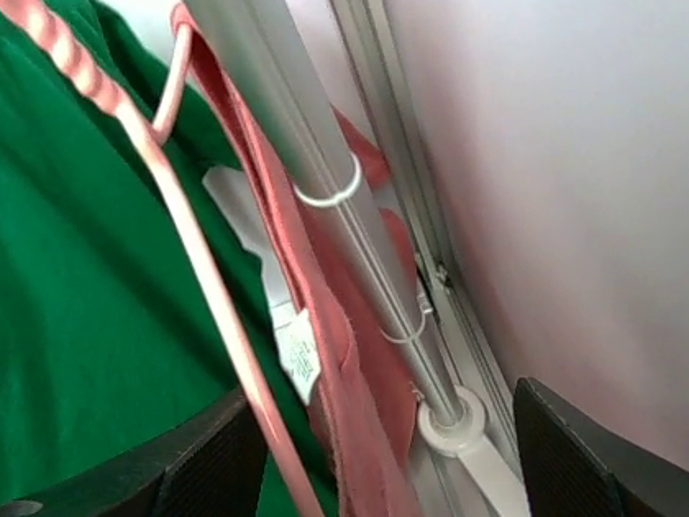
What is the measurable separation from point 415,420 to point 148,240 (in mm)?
336

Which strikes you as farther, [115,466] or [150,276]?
[150,276]

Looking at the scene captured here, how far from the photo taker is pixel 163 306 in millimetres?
265

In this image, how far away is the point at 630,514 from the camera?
7.1cm

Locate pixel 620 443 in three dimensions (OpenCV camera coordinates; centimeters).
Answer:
(4.3, 2.9, 9.4)

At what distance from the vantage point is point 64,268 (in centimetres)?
21.3

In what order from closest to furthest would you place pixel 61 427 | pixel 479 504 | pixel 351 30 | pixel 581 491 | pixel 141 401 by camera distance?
1. pixel 581 491
2. pixel 61 427
3. pixel 141 401
4. pixel 351 30
5. pixel 479 504

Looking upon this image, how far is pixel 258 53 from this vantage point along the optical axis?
15.4cm

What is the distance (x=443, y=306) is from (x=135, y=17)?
352 millimetres

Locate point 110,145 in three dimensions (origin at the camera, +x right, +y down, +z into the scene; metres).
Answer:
(-0.090, -0.043, 0.259)

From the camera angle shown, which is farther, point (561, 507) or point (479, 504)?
point (479, 504)

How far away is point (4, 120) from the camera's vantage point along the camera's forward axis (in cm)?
20.8

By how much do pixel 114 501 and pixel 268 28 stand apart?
4.28 inches

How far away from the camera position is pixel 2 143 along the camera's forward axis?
20.5 centimetres

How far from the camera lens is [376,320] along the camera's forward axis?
30.7 cm

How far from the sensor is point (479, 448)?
507 mm

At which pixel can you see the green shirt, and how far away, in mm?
(13,284), 188 mm

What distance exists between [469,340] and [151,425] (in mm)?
385
